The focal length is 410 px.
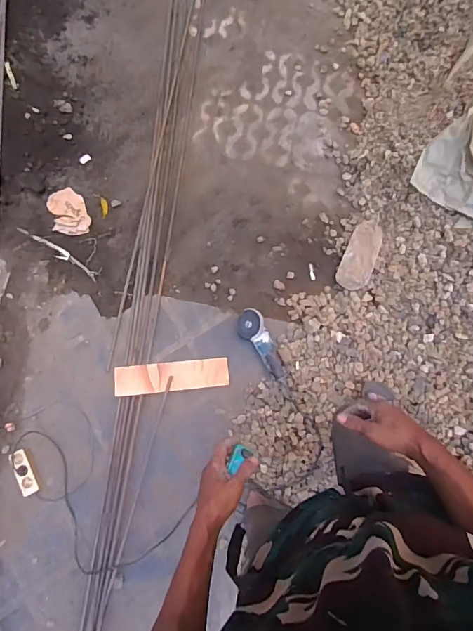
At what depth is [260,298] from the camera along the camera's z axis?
158.6cm

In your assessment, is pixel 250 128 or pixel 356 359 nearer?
pixel 356 359

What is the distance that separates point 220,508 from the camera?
56.8 centimetres

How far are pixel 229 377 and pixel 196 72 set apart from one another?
136.4 cm

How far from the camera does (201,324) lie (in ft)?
4.95

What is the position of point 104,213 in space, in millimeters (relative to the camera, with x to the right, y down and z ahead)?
(-540, -416, 1667)

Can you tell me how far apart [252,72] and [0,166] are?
1.14 m

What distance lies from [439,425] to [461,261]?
556mm

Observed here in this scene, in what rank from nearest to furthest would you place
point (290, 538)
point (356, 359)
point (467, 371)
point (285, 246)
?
point (290, 538) → point (467, 371) → point (356, 359) → point (285, 246)

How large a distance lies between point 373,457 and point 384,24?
1.88 meters

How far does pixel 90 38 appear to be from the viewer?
73.78 inches

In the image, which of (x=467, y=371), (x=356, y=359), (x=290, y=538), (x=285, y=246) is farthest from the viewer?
(x=285, y=246)

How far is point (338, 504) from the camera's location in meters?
0.58

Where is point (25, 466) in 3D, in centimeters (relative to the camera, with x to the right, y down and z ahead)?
(-72.1, 51.7, 139.1)

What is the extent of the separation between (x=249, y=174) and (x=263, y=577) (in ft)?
4.96

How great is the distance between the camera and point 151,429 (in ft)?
4.61

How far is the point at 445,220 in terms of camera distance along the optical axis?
145.0cm

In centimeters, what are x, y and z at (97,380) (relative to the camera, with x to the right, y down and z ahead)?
(-50.8, 23.7, 148.2)

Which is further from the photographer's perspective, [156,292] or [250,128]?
[250,128]

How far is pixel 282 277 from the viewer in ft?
5.25

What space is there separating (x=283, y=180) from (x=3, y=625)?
71.48 inches

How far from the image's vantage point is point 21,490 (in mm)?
1370
